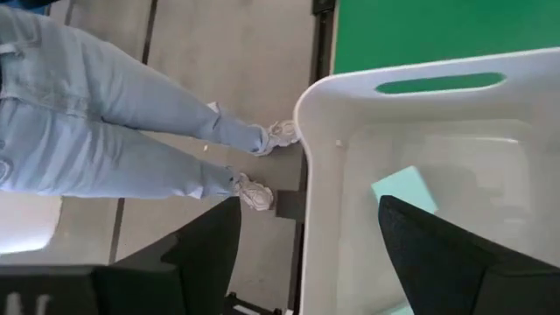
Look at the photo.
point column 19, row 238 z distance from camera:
72 in.
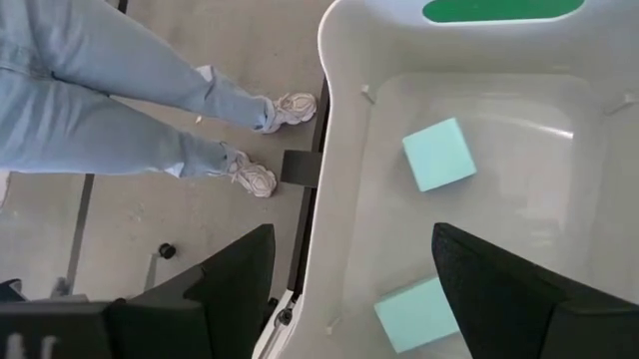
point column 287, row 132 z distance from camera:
43 in.
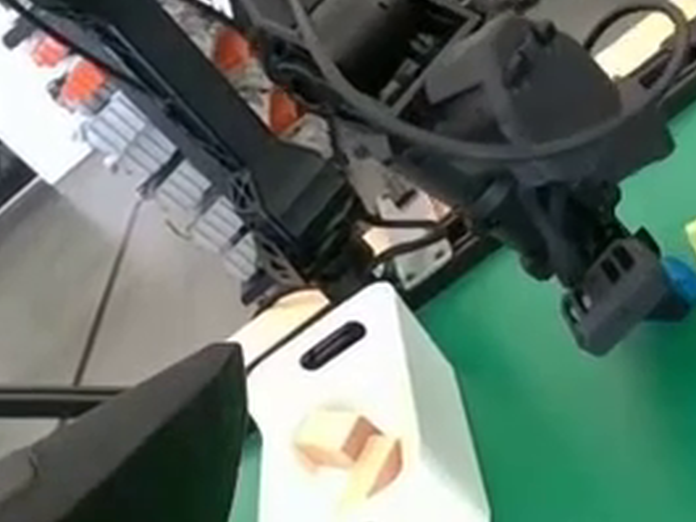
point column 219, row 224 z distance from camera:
112 in.
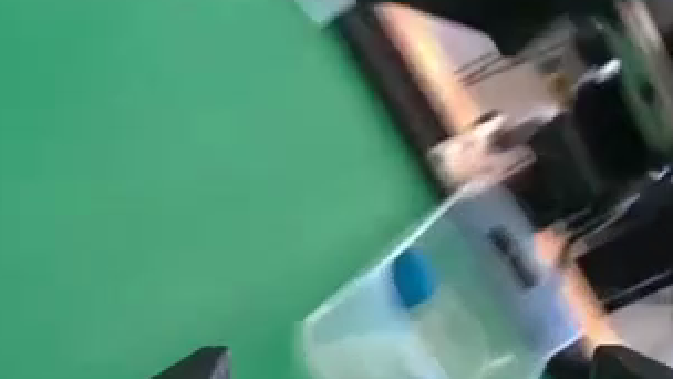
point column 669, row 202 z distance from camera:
38 in.
